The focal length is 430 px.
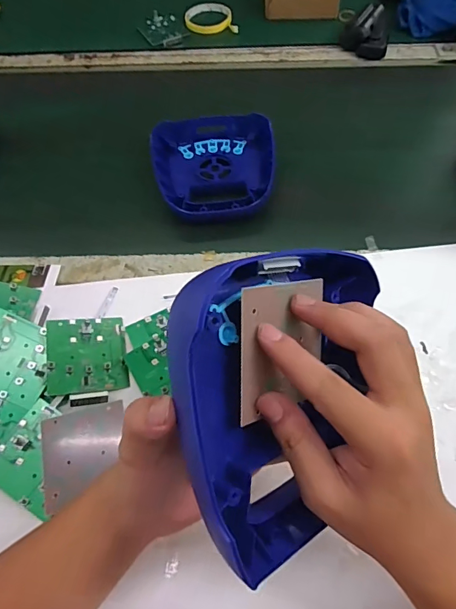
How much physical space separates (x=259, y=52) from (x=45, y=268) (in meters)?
0.52

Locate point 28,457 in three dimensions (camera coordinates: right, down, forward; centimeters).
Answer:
(-17.7, 13.5, 39.5)

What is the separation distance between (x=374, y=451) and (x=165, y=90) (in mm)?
692

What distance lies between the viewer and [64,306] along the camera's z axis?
1.602 ft

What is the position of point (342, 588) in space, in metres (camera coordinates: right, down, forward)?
(0.089, 0.218, 0.336)

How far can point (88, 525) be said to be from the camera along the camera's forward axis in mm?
293

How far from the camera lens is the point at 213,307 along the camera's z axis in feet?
0.79

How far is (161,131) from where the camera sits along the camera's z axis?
598mm

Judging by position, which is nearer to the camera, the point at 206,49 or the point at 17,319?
the point at 17,319

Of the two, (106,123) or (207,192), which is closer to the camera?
(207,192)

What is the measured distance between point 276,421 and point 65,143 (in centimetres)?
62.1

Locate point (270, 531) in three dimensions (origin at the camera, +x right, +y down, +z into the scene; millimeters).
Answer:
(26, 136, 262)

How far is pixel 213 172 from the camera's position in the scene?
22.83 inches

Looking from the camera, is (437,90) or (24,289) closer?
(24,289)

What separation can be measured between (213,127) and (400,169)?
11.54 inches

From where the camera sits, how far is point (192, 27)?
765 mm

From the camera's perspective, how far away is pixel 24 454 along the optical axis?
397mm

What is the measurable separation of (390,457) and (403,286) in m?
0.29

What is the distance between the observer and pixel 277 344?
0.777ft

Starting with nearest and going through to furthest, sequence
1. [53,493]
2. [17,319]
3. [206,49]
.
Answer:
[53,493] → [17,319] → [206,49]

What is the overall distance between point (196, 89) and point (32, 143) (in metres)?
0.28

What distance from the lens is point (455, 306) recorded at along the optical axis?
17.71 inches

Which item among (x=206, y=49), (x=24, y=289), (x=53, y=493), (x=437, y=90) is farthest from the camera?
(x=206, y=49)
